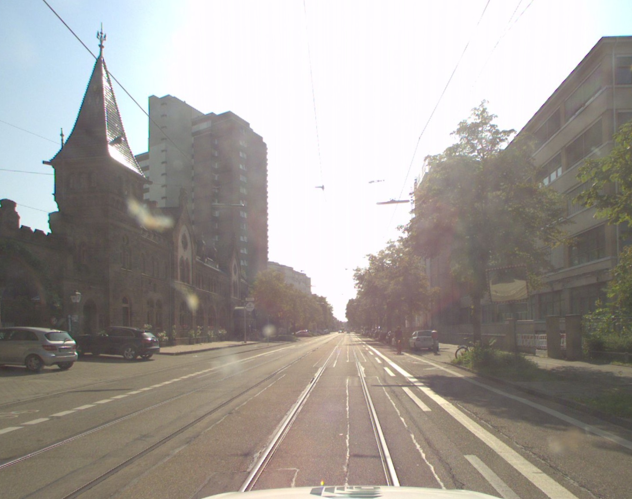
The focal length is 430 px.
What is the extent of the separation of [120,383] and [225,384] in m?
3.81

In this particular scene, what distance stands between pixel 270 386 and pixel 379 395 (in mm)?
3363

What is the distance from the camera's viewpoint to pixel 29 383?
13289mm

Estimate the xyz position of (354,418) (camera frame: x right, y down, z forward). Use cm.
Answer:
(66, 284, 698)

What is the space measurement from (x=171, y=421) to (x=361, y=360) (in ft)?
47.8

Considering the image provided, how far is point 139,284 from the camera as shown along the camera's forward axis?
30243 mm

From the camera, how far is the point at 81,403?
9.47 metres

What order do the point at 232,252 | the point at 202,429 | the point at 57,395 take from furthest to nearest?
the point at 232,252 > the point at 57,395 > the point at 202,429

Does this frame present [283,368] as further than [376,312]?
No

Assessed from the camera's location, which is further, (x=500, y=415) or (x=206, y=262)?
(x=206, y=262)

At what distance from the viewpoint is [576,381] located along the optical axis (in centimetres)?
1089

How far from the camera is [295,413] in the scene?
7.62m

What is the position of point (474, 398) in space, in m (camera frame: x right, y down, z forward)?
(3.39, 3.11, 8.60)

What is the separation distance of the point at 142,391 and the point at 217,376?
3.65 m

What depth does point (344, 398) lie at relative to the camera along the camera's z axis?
9.07 m

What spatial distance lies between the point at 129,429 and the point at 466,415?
5.68 m

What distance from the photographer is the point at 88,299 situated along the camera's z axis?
26.0 meters

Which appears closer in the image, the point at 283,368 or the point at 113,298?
the point at 283,368

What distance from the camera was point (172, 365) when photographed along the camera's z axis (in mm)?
20051

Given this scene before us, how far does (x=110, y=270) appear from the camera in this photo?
27.4m

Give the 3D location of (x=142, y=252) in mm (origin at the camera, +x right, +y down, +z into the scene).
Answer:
(-12339, 349, 31910)

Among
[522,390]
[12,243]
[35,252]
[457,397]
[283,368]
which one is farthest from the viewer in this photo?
[35,252]

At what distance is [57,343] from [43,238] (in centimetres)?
897
